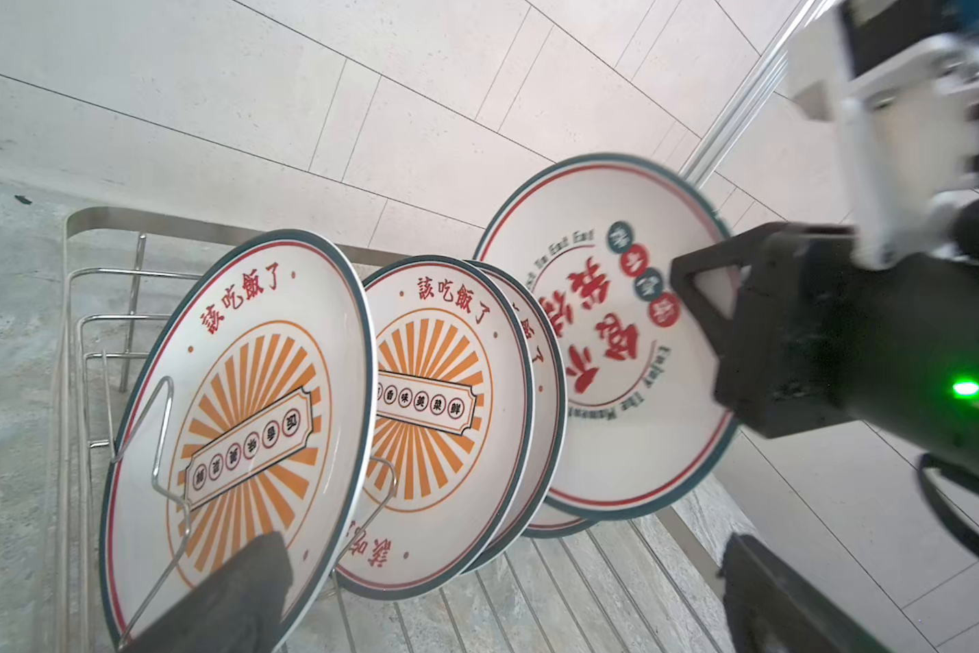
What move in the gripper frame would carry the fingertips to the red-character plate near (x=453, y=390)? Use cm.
Left by 2.6 centimetres, down by 7.8 centimetres, forward by 15.5 centimetres

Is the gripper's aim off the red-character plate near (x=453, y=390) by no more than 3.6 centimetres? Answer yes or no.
No

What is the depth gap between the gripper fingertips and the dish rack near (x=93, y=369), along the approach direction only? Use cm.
~18.8 centimetres

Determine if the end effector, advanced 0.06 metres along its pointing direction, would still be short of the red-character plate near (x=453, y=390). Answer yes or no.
Yes

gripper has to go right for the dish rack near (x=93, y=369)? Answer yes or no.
No

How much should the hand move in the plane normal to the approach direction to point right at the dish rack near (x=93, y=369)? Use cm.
Left by 26.2 centimetres, down by 8.5 centimetres

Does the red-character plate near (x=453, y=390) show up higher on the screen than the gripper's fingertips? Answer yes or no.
Yes

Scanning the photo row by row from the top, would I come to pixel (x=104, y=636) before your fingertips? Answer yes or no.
No

